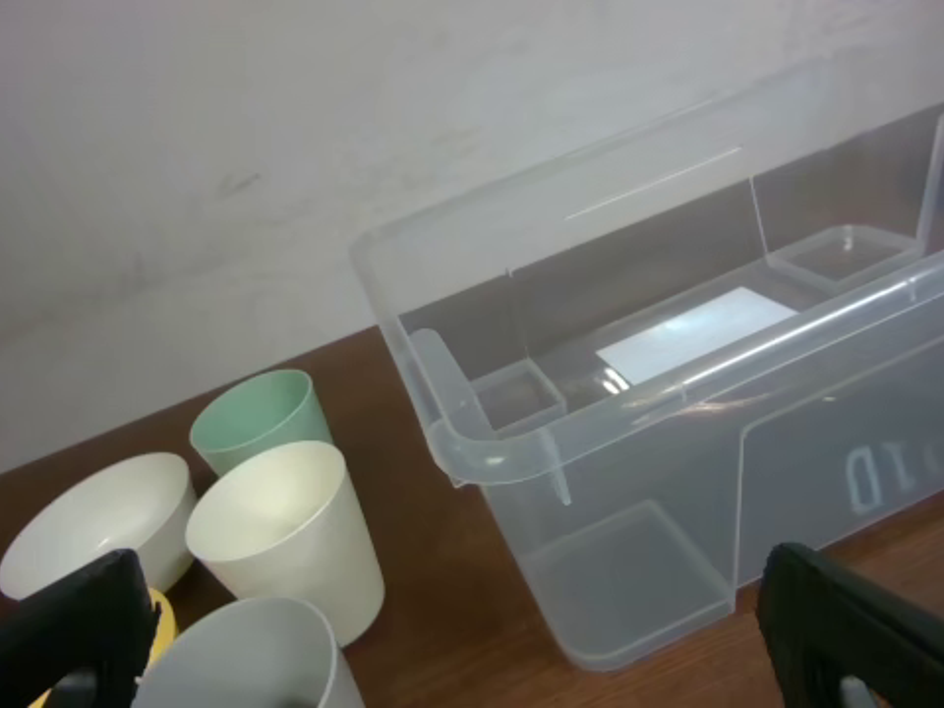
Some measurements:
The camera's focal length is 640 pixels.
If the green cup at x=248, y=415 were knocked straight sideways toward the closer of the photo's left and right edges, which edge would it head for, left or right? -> Left
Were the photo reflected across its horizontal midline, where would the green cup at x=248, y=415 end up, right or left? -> Left
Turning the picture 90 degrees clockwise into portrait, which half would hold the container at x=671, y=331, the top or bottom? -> Bottom
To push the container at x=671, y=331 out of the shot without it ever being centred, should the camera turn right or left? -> Left
